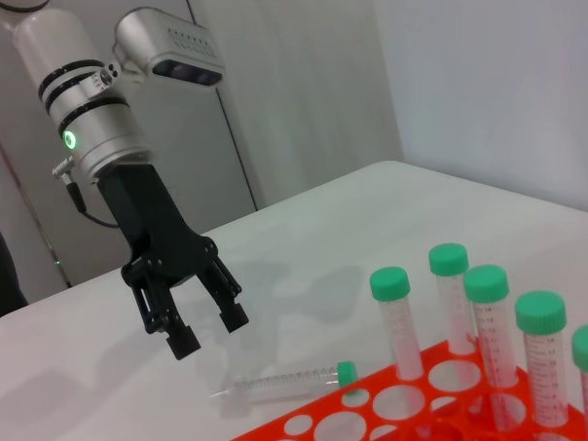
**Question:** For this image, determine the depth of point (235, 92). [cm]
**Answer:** From the viewpoint of this photo, point (235, 92) is 194.6 cm away.

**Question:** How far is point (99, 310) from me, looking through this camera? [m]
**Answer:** Along the camera's viewing axis, point (99, 310) is 0.681 m out.

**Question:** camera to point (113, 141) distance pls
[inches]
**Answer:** From the viewpoint of this photo, point (113, 141) is 16.5 in away.

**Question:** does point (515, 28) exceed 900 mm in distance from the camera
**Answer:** no

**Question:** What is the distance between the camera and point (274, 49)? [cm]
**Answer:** Point (274, 49) is at a depth of 146.6 cm.

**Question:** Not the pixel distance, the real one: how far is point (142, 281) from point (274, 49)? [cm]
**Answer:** The straight-line distance between point (142, 281) and point (274, 49) is 114.8 cm.

